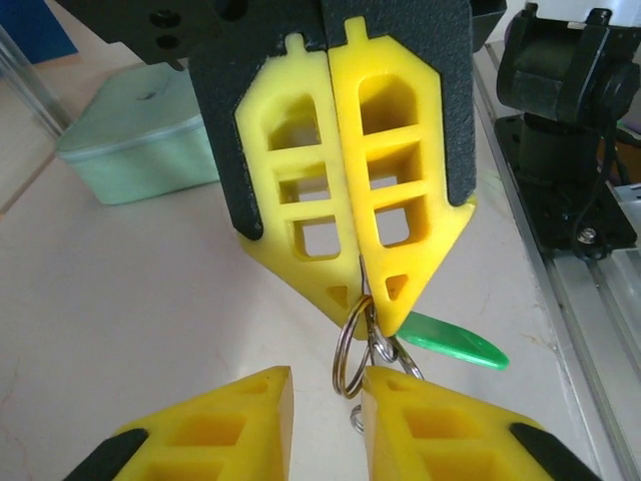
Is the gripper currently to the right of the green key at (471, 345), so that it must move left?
No
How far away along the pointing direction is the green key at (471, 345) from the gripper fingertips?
2.1 centimetres
